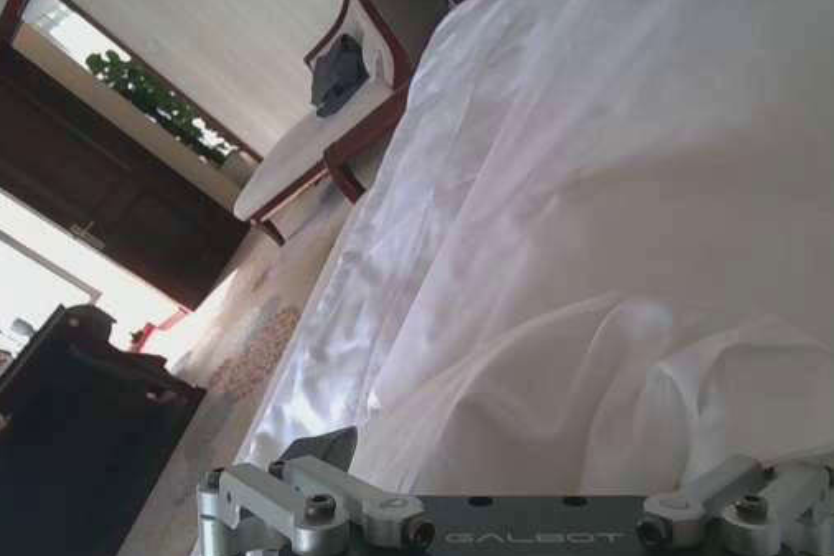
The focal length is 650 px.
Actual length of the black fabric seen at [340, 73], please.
At full length, the black fabric seen at [340, 73] measures close to 0.40m.

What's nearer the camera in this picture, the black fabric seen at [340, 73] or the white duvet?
Weighing the black fabric seen at [340, 73] against the white duvet for camera distance, the nearer is the white duvet.

